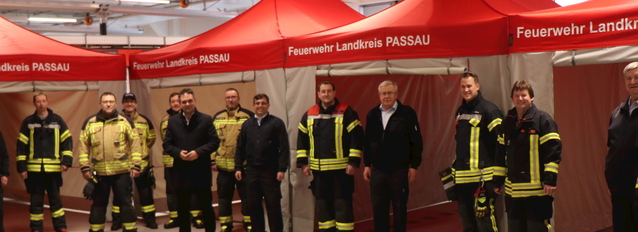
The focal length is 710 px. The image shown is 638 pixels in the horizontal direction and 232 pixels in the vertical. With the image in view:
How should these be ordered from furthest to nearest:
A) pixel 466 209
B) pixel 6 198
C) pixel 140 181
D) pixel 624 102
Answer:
pixel 6 198
pixel 140 181
pixel 466 209
pixel 624 102

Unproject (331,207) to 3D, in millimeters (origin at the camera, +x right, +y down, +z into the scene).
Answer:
(112, 842, 6518)

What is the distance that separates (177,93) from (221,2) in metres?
14.2

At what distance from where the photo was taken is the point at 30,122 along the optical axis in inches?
294

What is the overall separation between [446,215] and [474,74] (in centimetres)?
277

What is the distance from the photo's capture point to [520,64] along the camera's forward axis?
17.7 feet

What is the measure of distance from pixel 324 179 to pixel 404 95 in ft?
5.71

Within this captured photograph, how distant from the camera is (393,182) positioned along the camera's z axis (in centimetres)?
590

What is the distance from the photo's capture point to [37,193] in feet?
24.7

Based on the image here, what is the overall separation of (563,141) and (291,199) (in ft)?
8.65

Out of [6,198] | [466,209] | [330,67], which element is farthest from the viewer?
[6,198]

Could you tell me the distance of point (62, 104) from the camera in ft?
30.8

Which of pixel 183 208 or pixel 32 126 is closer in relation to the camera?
pixel 183 208

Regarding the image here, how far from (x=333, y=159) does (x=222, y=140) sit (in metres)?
1.41

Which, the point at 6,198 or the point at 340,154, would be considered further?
the point at 6,198

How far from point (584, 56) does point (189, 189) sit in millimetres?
3392

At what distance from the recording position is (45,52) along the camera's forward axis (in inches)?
317

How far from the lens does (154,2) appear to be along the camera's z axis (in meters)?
18.1

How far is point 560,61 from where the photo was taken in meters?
5.18

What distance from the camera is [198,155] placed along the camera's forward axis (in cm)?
606

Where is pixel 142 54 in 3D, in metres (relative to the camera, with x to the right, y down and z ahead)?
(-2.09, -0.73, 8.43)

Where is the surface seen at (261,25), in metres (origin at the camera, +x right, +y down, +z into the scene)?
(-0.62, -0.97, 7.59)

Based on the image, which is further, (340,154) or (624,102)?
(340,154)
